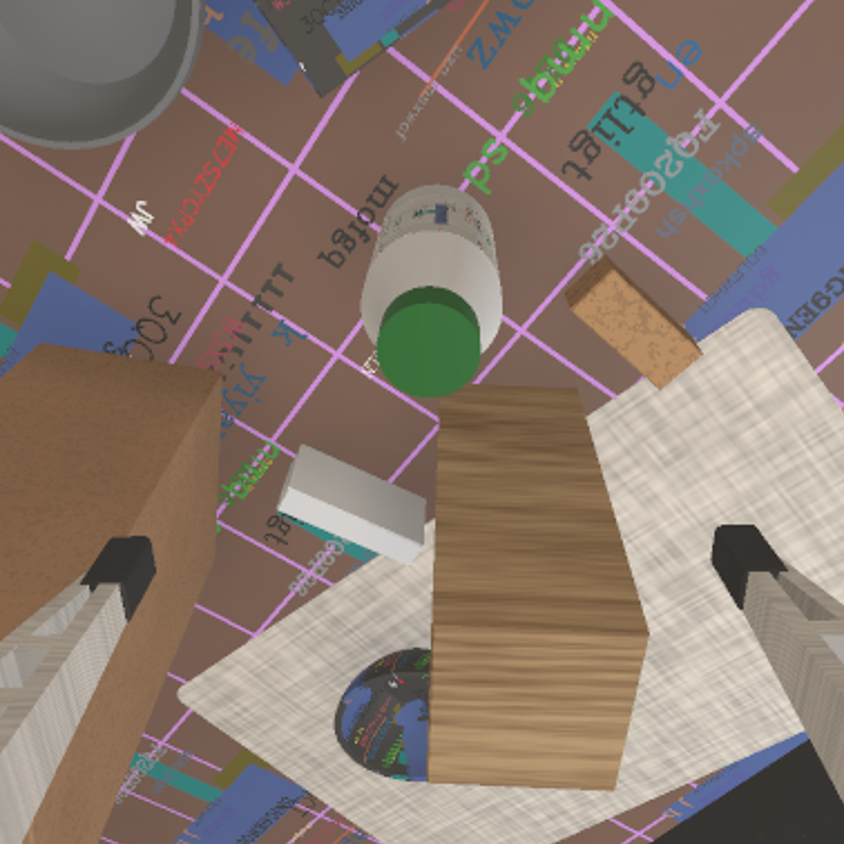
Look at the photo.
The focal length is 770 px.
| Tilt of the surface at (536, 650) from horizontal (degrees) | 0 |
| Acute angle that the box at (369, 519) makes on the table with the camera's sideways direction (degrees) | 28 |
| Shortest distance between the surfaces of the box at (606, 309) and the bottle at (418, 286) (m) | 0.034 |
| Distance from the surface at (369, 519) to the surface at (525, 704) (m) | 0.128 |
